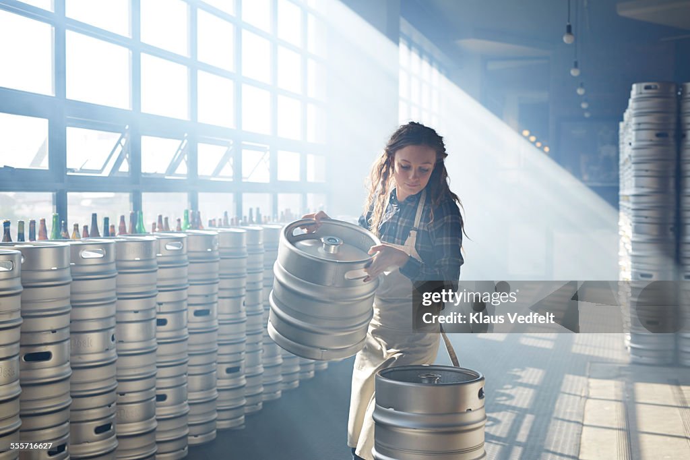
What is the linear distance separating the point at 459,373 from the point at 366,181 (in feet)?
3.04

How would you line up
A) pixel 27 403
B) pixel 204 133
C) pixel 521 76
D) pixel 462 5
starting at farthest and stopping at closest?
pixel 521 76
pixel 462 5
pixel 204 133
pixel 27 403

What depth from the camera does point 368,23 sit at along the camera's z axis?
24.6ft

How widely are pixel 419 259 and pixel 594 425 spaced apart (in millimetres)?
2459

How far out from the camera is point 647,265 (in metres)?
5.58

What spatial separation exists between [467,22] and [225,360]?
8.54 metres

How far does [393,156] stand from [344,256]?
399 millimetres

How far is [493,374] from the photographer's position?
5.30 meters

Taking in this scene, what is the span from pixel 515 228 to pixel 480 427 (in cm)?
1138

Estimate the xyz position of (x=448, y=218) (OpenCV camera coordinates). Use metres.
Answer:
(0.34, -0.04, 2.19)

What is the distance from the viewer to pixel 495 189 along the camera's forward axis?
13.2 m

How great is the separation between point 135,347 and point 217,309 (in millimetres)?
783

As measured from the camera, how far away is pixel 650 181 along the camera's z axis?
558cm

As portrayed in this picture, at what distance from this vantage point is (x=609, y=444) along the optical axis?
3.67 m

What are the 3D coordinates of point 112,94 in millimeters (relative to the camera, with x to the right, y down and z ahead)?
(-1380, -807, 3959)

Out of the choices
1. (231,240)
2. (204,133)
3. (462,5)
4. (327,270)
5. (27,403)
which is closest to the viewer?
(327,270)

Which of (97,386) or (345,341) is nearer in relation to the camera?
(345,341)

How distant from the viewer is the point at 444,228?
7.14 ft

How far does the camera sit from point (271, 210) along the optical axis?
5957mm

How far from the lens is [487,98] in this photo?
513 inches

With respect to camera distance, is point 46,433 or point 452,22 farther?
point 452,22

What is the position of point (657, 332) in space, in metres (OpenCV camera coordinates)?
(2.66, 0.87, 5.68)

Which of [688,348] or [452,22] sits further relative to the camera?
[452,22]
